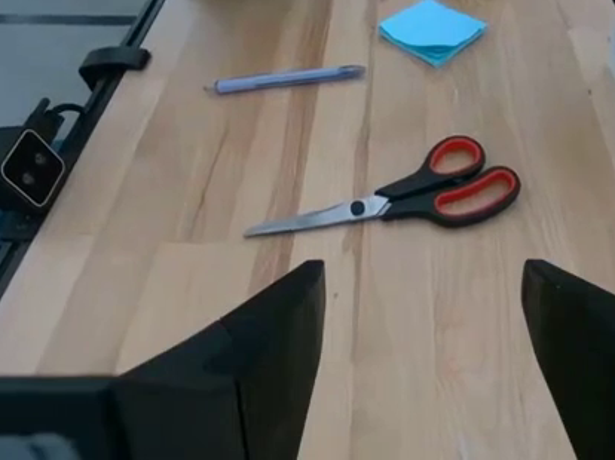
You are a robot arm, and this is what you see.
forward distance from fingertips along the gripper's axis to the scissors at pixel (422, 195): 22.6 centimeters
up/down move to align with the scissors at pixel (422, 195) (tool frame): 6.4 centimeters down
